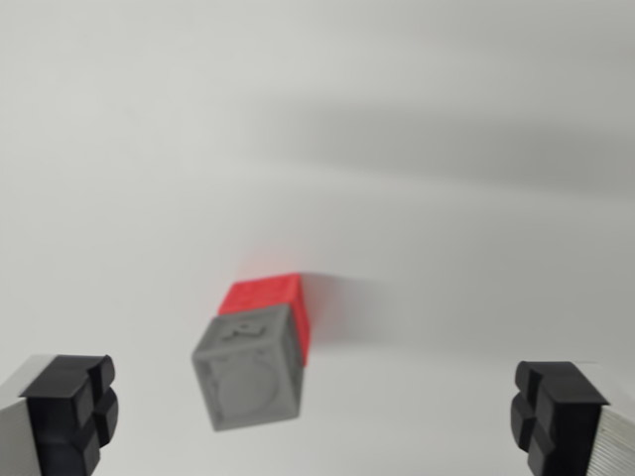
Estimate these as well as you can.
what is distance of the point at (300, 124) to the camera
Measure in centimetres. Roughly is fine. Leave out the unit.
36
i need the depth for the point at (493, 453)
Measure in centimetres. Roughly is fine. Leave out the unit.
43
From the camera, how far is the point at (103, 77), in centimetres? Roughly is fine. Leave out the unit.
36
